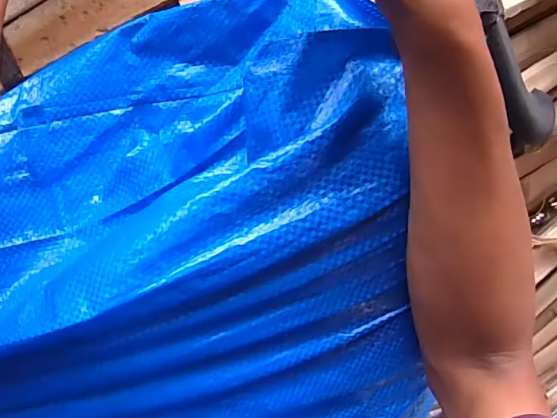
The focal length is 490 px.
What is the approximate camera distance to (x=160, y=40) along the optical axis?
331mm

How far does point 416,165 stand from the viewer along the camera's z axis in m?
0.248

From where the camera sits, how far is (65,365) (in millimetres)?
294

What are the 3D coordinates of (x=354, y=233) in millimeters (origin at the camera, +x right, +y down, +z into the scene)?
(46, 15, 286)

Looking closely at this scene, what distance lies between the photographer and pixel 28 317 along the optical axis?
0.896 feet

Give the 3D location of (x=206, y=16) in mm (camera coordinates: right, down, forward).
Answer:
(-45, -133, 317)

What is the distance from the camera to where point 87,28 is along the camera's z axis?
13.39 inches

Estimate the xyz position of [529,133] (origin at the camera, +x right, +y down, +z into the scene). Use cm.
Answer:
(21.2, -5.6, 36.1)

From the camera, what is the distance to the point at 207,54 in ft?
1.090

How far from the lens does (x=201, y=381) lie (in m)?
0.320

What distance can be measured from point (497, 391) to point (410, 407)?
119mm

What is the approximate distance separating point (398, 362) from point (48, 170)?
0.295 m

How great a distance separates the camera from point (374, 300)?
314mm

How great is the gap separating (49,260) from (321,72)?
23.5 cm

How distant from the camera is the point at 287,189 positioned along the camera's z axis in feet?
0.887
